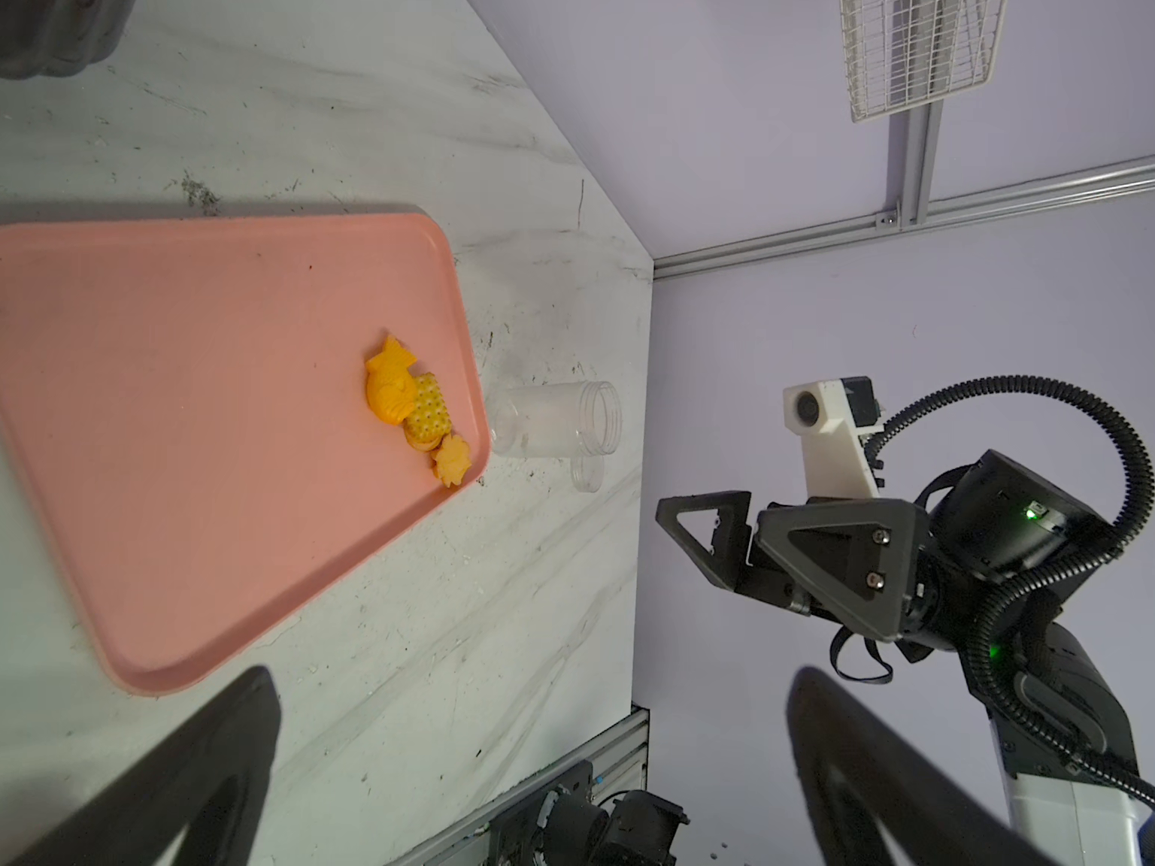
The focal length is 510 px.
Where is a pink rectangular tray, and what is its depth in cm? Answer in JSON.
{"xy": [168, 347], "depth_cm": 27.0}
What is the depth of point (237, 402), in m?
0.299
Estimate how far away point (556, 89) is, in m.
0.613
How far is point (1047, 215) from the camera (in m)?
0.686
